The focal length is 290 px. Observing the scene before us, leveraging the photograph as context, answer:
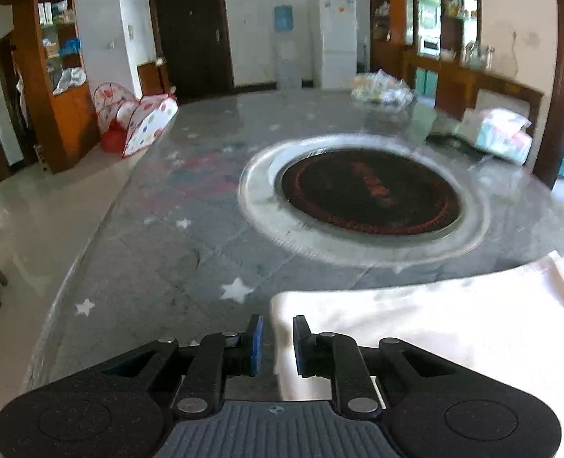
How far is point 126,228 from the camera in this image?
11.50 inches

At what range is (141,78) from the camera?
2933mm

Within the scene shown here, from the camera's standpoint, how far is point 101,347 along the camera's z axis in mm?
173

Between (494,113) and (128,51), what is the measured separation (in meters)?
3.573

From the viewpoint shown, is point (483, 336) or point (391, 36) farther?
point (391, 36)

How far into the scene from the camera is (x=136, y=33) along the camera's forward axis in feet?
8.771

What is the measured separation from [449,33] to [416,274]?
313.3 centimetres

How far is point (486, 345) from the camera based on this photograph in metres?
0.151

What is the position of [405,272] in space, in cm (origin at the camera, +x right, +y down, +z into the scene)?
(10.1, 3.4, 22.0)

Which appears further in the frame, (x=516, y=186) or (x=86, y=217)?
(x=86, y=217)

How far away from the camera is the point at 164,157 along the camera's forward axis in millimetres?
450

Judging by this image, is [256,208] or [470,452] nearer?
[470,452]

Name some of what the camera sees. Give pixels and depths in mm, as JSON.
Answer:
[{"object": "white fridge", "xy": [336, 40], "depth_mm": 3142}, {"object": "dark turntable", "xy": [372, 191], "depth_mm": 328}, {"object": "white garment", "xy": [432, 321], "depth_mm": 173}]

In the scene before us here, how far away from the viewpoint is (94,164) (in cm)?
236.3

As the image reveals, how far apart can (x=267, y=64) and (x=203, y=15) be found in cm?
121.6

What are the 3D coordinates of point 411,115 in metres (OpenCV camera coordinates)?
(0.294, -0.263, 0.583)

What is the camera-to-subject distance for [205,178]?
36.8 centimetres

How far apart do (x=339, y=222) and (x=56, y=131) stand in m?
3.117
